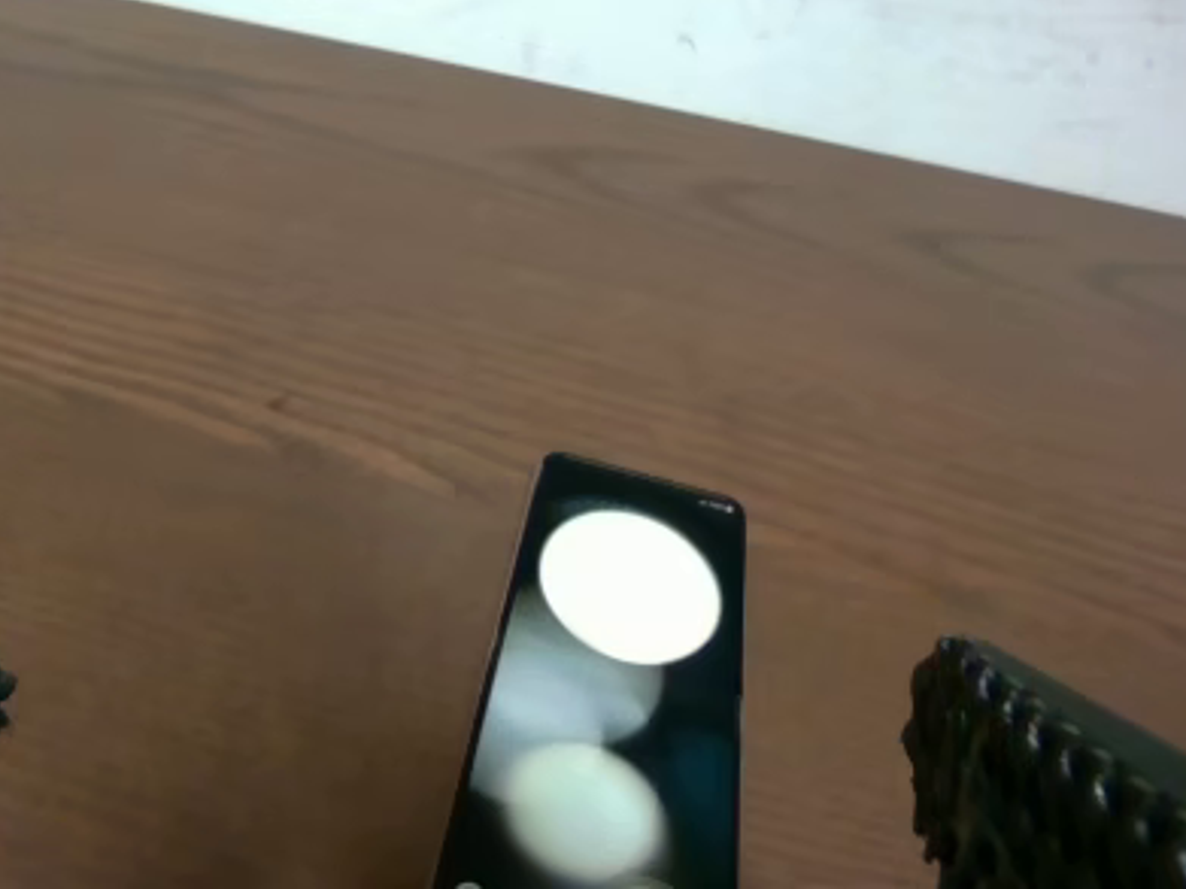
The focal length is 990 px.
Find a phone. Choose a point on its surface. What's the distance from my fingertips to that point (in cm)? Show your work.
Where the fingertips would meet: pixel (452, 693), depth: about 9.5 cm
Phone: pixel (599, 769), depth: about 24.9 cm
Forward = object depth - fingertip depth = 24.9 - 9.5 = 15.4 cm
Right of the fingertips: about 3.6 cm
Down from the fingertips: about 7.4 cm
Total distance = sqrt(forward^2 + right^2 + down^2) = sqrt(15.4^2 + 3.6^2 + 7.4^2) = 17.5 cm
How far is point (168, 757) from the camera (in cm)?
24.4
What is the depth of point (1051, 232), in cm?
53.8
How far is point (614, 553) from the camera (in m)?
0.305
